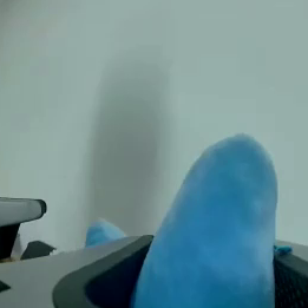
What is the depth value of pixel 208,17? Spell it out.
thirty-nine centimetres
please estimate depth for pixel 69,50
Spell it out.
sixty-three centimetres
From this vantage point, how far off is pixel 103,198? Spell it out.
fifty-seven centimetres
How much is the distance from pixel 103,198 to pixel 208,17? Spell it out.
sixty-one centimetres
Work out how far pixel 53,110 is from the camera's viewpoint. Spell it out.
sixty-six centimetres
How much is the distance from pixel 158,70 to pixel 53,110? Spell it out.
forty-five centimetres
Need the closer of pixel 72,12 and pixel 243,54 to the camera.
pixel 243,54
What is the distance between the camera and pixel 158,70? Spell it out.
forty-six centimetres
